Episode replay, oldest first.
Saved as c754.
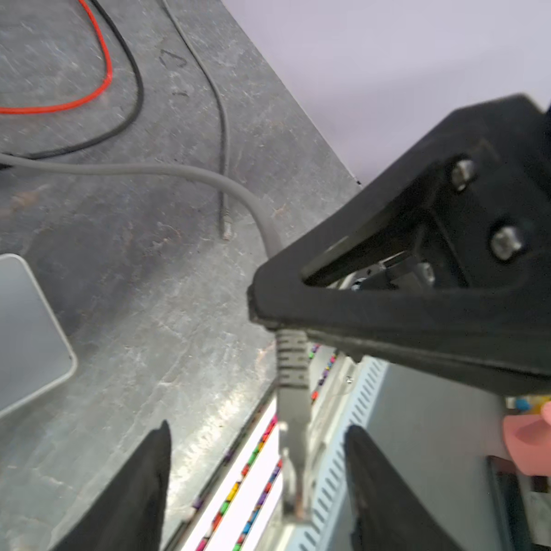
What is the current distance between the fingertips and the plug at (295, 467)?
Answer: 2.3 centimeters.
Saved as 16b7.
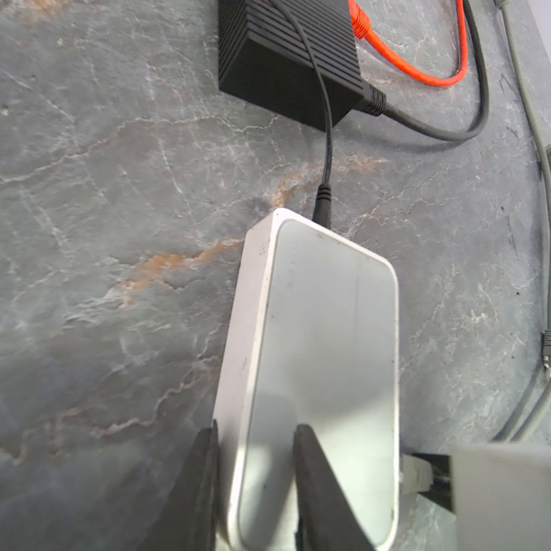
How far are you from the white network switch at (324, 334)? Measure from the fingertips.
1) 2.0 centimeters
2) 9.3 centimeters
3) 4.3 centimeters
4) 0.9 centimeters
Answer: 3
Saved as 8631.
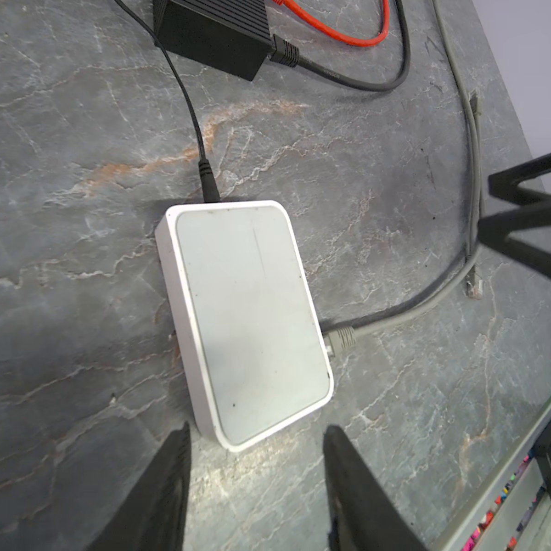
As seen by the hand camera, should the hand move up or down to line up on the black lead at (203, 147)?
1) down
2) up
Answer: 2
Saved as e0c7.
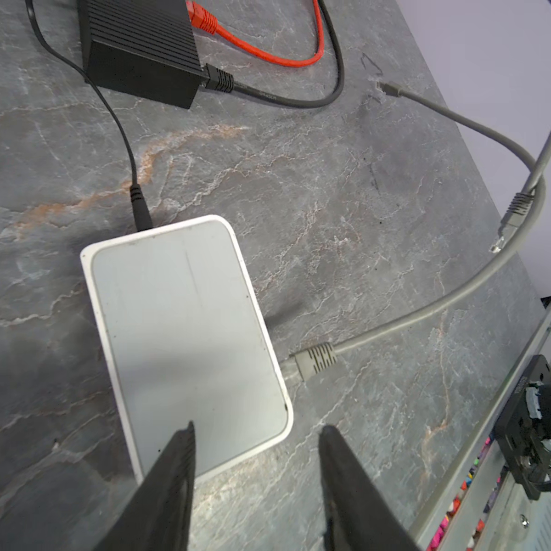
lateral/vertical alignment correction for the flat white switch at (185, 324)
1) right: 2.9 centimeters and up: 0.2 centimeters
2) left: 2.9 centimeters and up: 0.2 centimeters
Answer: 2
